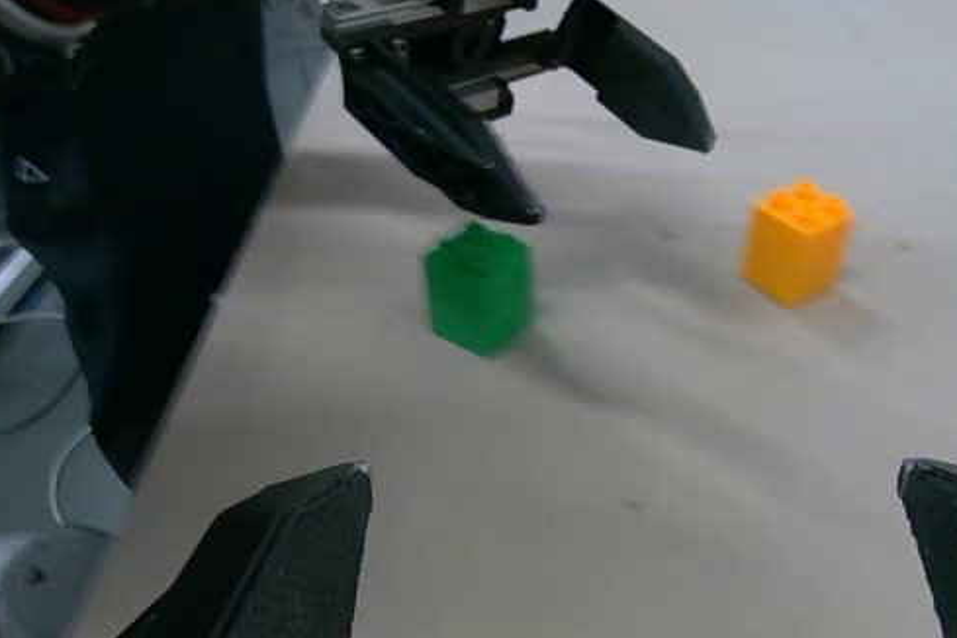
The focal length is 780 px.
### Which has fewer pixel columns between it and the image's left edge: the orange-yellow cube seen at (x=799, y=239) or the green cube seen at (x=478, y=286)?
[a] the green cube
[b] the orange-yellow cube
a

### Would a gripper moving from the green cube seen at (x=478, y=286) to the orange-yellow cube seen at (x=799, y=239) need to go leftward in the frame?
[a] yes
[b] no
b

